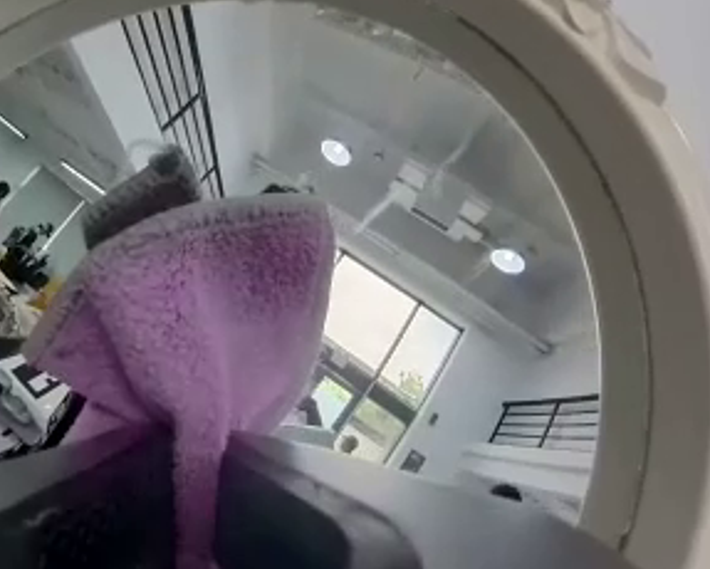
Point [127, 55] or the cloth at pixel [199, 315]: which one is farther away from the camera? Point [127, 55], I'd say.
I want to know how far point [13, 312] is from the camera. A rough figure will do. 1640mm, roughly.
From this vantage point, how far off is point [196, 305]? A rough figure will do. Looks like 85mm.
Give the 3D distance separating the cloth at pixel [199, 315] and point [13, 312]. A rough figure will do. 2535mm
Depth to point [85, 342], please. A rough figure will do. Looks like 76mm.
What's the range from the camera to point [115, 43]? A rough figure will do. It's roughly 2089mm from the lens.
